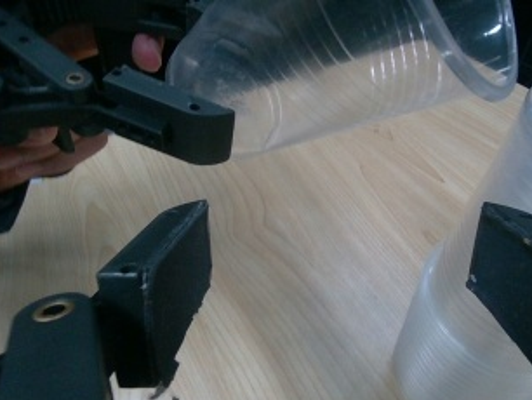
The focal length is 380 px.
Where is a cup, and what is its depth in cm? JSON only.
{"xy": [319, 66], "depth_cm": 8.9}
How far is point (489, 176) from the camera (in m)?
0.109
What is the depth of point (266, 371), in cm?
22.9
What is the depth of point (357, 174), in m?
0.347
